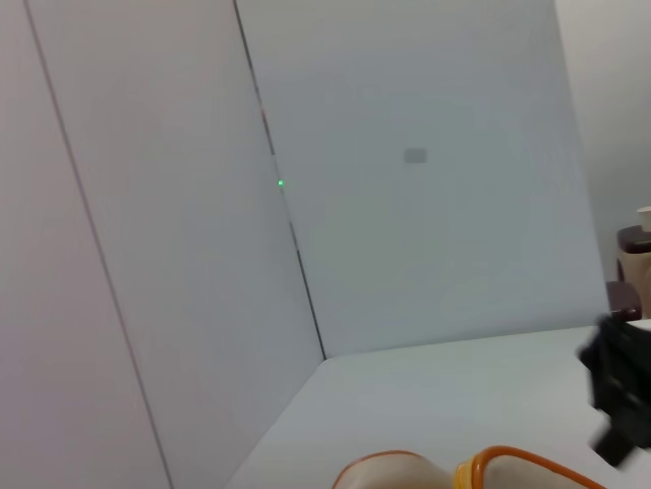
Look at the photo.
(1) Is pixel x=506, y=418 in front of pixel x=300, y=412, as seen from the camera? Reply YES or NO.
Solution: YES
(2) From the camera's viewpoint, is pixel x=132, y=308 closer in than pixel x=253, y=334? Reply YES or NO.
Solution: YES
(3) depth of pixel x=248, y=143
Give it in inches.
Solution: 33.7
